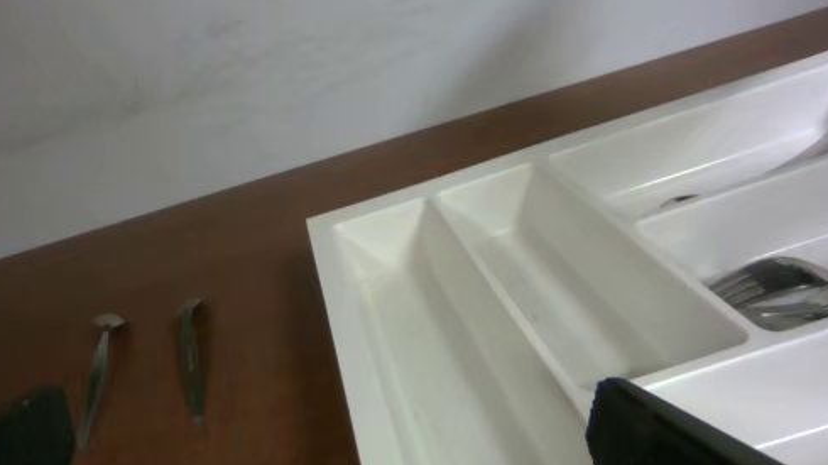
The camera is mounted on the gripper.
Leaving out the nearer of the spoon at (x=108, y=323) and the fork at (x=778, y=274) to the camera, is the fork at (x=778, y=274) the one left?
A) yes B) no
=> B
To push the fork at (x=778, y=274) away from the spoon at (x=108, y=323), should I put my hand on the left or right side of the fork at (x=778, y=274), as seen from the camera?
A) right B) left
=> B
If the spoon at (x=108, y=323) were stacked directly on top of the fork at (x=778, y=274), which way would the spoon at (x=108, y=323) have to shift sideways in the image: left or right?
A) right B) left
=> A
If you set aside whichever of the spoon at (x=108, y=323) and the fork at (x=778, y=274) is farther from the camera, is the fork at (x=778, y=274) what remains?
A) yes B) no
=> A
